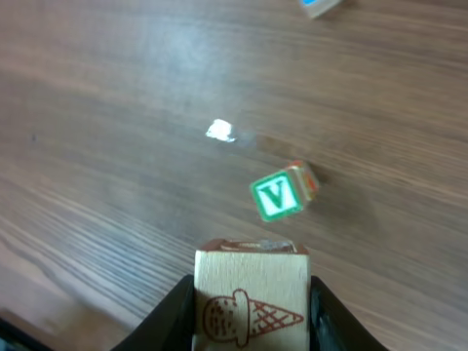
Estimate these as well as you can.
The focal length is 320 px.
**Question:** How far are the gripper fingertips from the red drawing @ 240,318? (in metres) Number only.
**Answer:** 0.012

